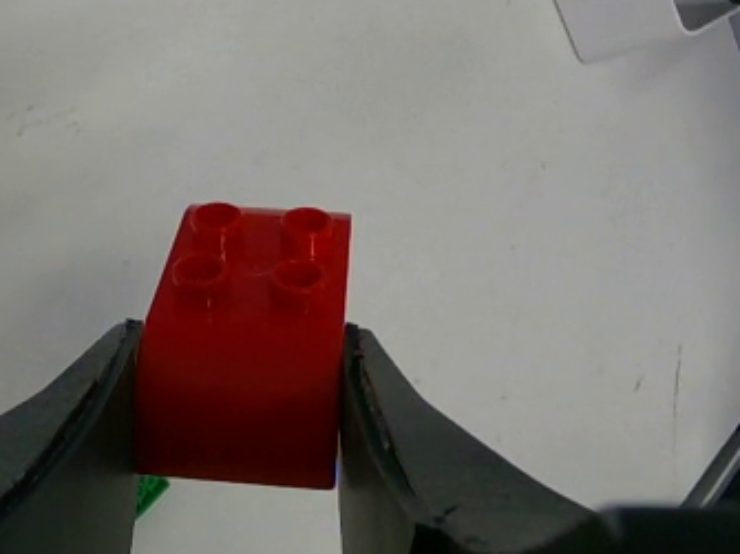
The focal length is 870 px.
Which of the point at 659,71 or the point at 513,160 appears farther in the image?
the point at 659,71

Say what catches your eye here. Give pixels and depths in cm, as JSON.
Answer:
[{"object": "red lego", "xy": [246, 345], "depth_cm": 13.1}]

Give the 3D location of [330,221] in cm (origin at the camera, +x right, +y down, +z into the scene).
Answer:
(-0.7, -1.0, 15.1)

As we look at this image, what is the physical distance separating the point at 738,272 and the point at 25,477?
26.19 inches

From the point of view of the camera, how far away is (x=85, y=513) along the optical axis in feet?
0.31

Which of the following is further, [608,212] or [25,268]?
[608,212]

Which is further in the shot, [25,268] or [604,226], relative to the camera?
[604,226]

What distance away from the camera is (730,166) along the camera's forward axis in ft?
2.21

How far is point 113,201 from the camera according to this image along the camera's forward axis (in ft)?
1.11

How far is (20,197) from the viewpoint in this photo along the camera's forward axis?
31.1 centimetres

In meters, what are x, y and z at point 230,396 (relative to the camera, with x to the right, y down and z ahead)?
(-0.021, 0.018, 0.129)

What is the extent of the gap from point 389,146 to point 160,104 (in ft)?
0.43

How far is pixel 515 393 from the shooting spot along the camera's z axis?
1.612ft

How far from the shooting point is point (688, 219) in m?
0.63

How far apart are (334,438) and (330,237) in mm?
36

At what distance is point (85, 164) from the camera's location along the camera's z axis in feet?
1.08

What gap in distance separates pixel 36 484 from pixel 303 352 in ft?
0.19

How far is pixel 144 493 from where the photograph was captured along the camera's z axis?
32.6 cm
